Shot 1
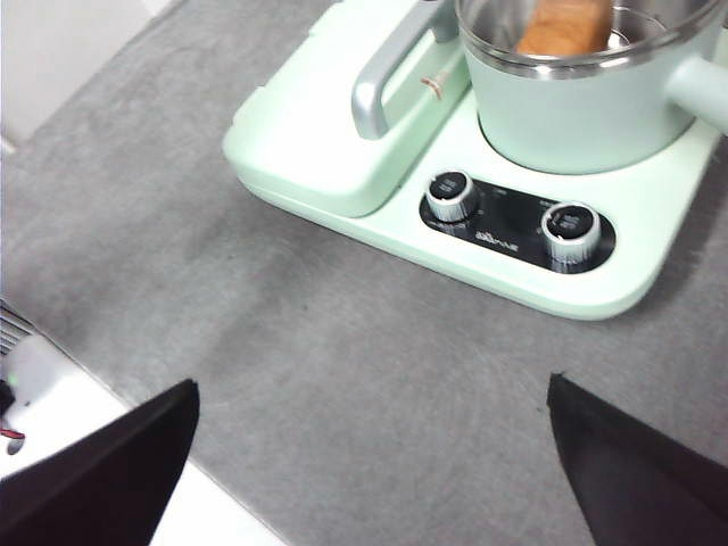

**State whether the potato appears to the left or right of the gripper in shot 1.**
right

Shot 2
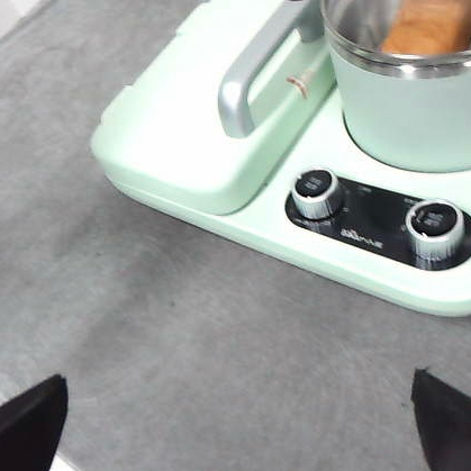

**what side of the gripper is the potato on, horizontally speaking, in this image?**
right

